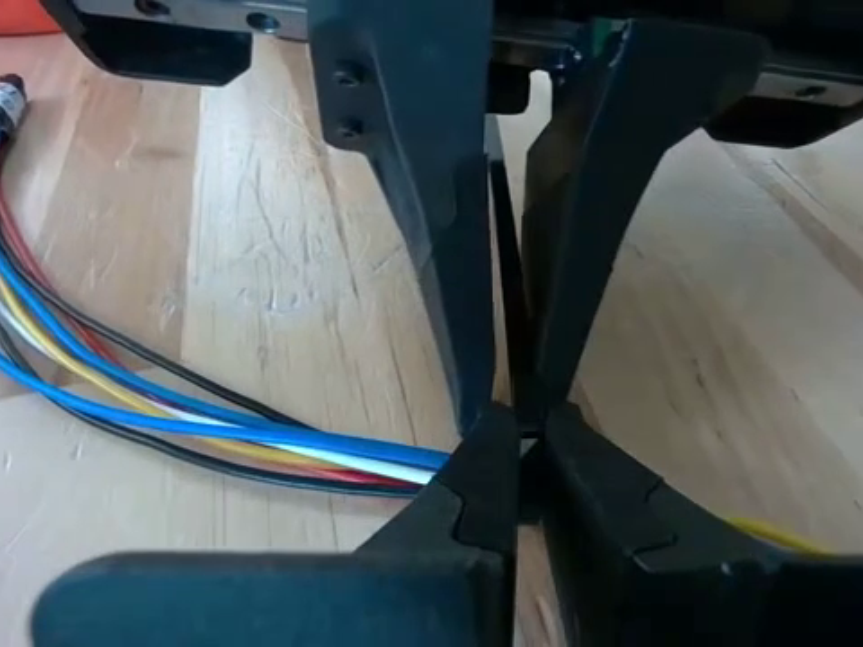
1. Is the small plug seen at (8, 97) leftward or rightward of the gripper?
It's left for the small plug seen at (8, 97).
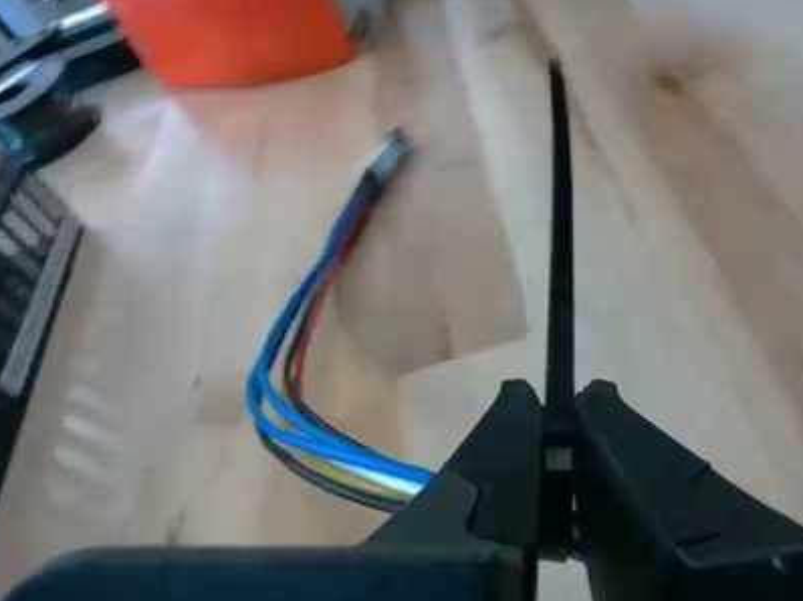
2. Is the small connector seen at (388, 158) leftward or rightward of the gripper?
It's left for the small connector seen at (388, 158).
